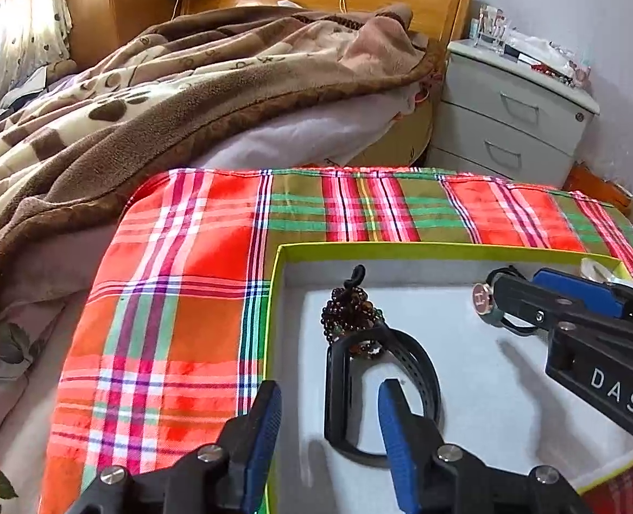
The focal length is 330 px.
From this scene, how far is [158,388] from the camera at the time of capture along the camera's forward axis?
15.1 cm

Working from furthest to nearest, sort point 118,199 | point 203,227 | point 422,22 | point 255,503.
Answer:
point 422,22, point 118,199, point 203,227, point 255,503

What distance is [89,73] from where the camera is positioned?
79.8 cm

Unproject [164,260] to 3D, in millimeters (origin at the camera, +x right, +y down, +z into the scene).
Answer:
(-101, 0, 207)

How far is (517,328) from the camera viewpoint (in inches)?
6.99

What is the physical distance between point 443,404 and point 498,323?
6.7 cm

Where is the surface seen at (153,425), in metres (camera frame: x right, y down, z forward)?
(-0.083, 0.081, 0.137)

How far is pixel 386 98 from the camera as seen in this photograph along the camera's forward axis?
560 mm

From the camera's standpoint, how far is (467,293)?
0.656 ft

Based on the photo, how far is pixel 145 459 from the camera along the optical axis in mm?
125

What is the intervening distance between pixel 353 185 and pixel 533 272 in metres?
0.16

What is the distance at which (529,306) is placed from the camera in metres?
0.12

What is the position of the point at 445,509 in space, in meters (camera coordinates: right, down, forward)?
(0.029, 0.055, 0.054)

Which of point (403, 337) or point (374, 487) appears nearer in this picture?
point (374, 487)

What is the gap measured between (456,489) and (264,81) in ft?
1.72

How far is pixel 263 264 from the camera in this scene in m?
0.21

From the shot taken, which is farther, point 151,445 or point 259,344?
point 259,344

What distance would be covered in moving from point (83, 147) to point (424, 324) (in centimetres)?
48.7

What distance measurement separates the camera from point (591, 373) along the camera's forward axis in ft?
0.22

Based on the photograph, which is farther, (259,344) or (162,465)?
(259,344)

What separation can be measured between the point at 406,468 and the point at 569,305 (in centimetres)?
9.6

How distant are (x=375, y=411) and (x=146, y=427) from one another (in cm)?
11.6

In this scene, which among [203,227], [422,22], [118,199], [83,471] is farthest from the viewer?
[422,22]
